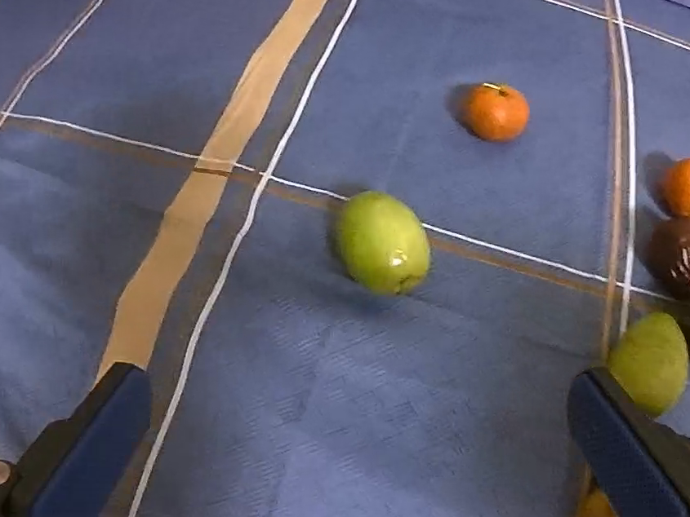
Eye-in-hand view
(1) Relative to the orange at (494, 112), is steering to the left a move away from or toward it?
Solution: away from
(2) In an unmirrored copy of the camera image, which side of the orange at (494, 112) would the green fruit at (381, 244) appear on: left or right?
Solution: left
